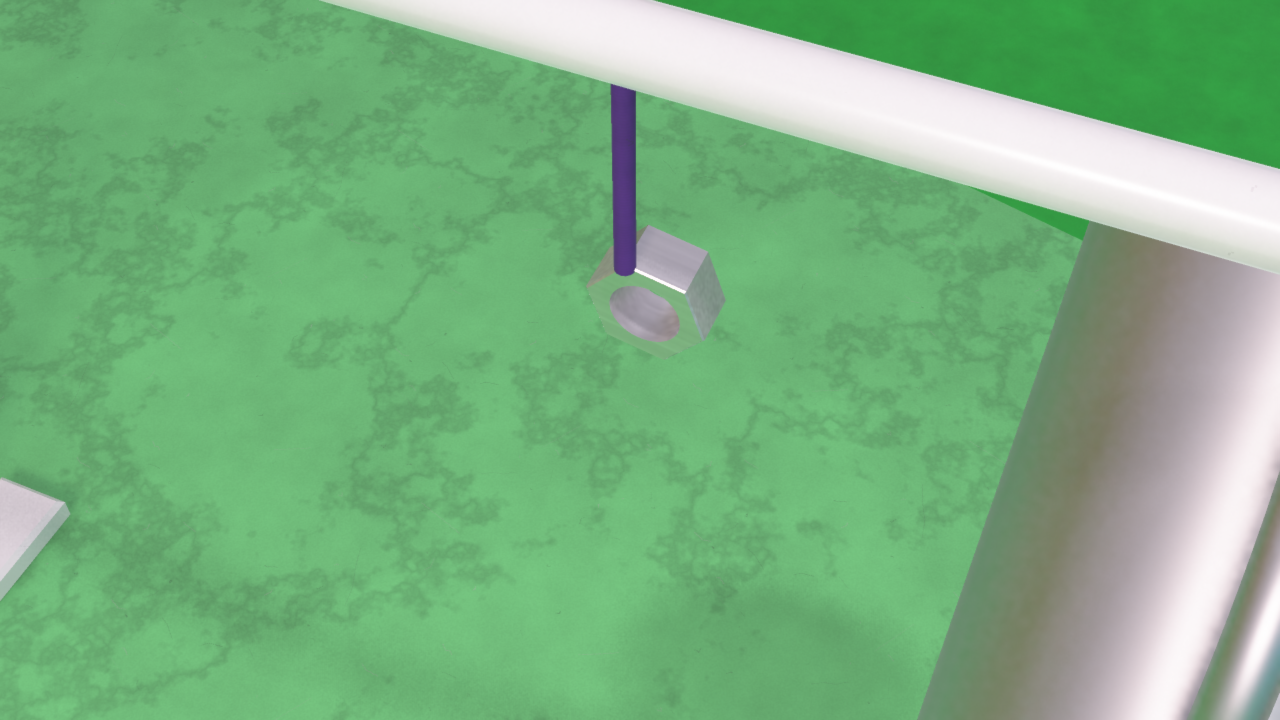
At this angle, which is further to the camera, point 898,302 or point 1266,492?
point 898,302

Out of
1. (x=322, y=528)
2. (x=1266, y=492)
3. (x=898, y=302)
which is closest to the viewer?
(x=1266, y=492)

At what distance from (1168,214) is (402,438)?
1.605 ft

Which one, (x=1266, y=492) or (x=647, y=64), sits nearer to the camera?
(x=647, y=64)

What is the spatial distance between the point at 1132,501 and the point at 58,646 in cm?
45.7

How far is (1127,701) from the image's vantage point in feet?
0.866

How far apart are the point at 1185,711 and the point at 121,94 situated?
671 mm

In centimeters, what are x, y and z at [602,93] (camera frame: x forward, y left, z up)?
(80.8, 1.8, 13.1)

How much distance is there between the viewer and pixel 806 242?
741 mm

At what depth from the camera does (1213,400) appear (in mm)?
258

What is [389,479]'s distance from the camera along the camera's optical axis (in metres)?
0.655

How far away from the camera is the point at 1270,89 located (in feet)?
5.808

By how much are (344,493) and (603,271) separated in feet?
1.297

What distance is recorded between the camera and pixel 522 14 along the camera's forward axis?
23.3 cm

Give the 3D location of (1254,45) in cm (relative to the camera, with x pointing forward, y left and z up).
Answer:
(181.9, -68.1, 34.8)

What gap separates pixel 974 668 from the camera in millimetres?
289

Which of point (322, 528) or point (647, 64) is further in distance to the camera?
point (322, 528)

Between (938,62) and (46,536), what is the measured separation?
1353 millimetres

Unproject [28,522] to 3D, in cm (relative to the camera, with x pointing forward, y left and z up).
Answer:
(62.6, 23.3, -6.2)

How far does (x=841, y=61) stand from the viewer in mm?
222

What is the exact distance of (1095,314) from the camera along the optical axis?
279 mm

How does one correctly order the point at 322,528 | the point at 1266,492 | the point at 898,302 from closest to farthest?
the point at 1266,492
the point at 322,528
the point at 898,302
